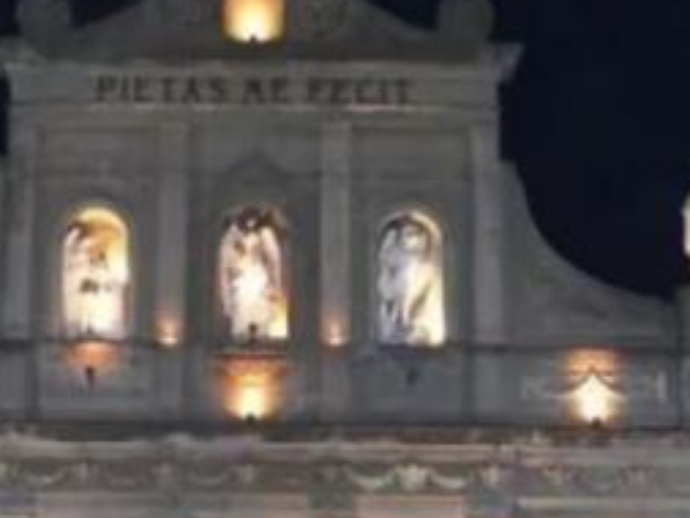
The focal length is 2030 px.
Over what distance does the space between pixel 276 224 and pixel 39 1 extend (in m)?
5.25

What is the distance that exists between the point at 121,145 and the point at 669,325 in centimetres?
919

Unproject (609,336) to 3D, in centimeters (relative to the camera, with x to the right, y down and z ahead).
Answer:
(418, 123, 3240)

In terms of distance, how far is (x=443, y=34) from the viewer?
32.8 meters

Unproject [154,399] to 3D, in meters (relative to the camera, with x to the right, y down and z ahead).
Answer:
(-2.97, 2.19, 31.46)

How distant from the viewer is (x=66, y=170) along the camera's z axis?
106ft

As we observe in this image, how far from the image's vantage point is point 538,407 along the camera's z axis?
31969 millimetres

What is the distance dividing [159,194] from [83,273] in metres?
1.75

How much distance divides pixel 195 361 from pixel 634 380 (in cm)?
691

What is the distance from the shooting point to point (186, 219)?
32122 mm

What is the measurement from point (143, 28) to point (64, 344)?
530 cm

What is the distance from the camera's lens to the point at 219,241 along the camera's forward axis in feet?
106

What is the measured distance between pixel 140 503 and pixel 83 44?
7.39 m

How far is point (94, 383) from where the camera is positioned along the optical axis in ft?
103

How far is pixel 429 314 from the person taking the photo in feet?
107

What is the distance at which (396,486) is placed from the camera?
3100 centimetres

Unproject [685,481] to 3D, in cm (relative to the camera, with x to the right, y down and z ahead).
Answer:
(525, 343, 3158)

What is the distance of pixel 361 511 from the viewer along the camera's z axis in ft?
101
